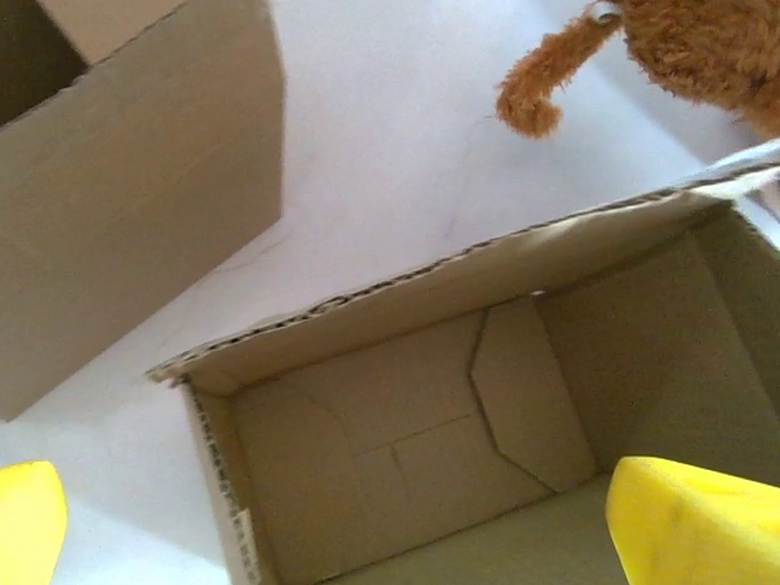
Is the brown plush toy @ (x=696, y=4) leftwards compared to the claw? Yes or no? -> no
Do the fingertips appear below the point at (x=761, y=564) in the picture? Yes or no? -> no
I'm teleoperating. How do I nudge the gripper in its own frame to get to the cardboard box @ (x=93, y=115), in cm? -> left by 8.2 centimetres, up by 4.1 centimetres, forward by 12.4 centimetres
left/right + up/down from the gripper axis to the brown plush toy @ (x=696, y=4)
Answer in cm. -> right by 17.1 centimetres, up by 7.7 centimetres
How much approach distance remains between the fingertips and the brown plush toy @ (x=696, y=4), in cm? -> 22.3 centimetres
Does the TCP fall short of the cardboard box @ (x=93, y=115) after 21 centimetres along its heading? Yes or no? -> no
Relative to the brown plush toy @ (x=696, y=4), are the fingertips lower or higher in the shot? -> lower
